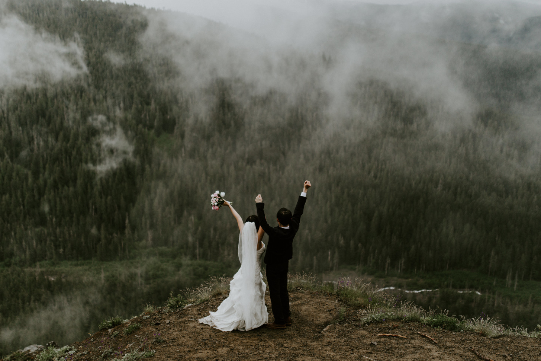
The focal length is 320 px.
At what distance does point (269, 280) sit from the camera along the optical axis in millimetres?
9887

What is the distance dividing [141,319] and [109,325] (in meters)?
1.51

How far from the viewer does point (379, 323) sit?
11.1m

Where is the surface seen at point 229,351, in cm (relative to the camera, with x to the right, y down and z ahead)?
(-118, 492, 903)

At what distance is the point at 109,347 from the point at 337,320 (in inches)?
305

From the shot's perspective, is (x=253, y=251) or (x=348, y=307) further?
(x=348, y=307)

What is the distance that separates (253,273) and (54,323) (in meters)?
92.7

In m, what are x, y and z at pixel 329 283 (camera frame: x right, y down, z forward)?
(2.76, 4.92, 14.96)

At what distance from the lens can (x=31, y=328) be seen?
75.1 m

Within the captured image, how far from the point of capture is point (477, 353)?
28.6 ft

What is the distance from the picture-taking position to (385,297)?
14233 mm

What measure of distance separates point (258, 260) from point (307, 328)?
9.49 feet

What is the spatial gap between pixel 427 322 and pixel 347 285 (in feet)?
13.1

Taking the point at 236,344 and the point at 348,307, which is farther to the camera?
the point at 348,307

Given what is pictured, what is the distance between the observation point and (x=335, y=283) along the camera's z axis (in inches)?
610

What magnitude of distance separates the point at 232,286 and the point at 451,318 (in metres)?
7.59

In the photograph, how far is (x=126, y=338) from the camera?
11.2 meters

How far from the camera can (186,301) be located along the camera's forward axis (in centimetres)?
1390

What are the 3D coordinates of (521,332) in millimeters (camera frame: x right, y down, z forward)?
(7952, 4909, 10383)

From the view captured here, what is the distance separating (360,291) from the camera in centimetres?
1416
